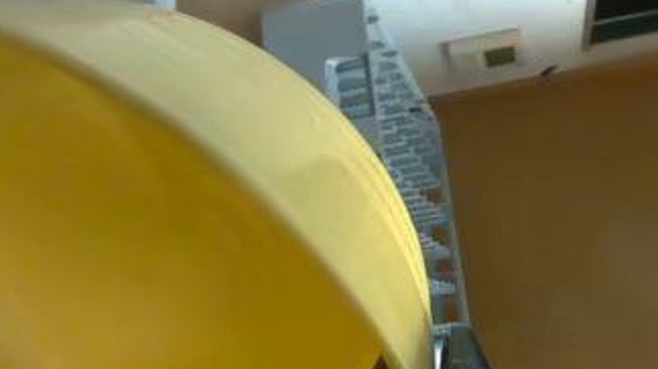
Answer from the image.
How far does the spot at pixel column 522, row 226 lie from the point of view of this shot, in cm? 119.7 cm.
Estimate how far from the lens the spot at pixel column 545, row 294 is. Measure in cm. It's roughly 115.2 cm from the lens.
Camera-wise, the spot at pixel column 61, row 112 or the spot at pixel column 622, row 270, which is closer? The closer one is the spot at pixel column 61, row 112.
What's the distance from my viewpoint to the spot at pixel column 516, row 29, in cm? I'd say 101.7 cm.
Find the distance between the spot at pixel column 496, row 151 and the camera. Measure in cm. Roughly 124.7 cm from the viewpoint.
